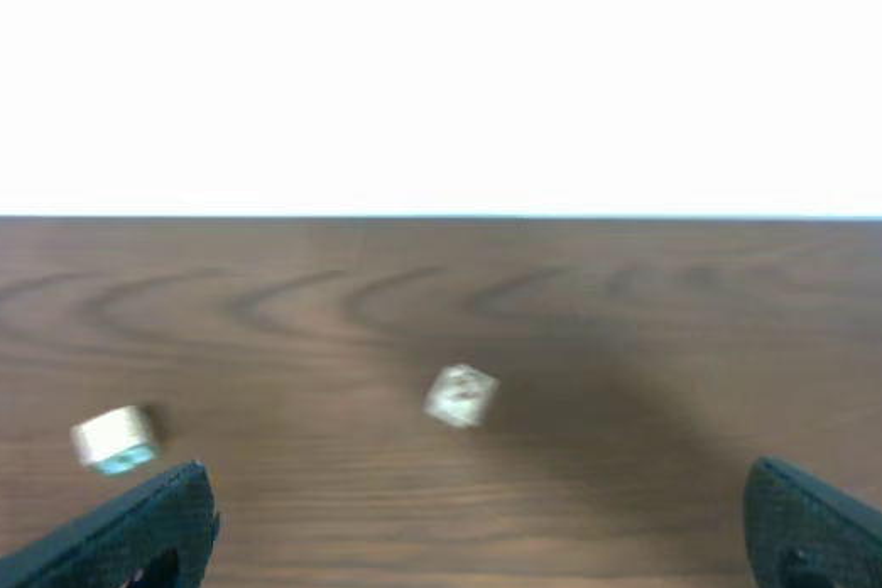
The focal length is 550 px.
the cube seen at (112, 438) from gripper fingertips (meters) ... 0.35
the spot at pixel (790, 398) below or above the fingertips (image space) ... above
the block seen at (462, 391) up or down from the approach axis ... down
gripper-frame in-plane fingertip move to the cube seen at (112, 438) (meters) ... left by 0.23, then down by 0.16
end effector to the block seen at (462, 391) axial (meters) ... 0.27
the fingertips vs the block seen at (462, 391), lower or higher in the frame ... lower
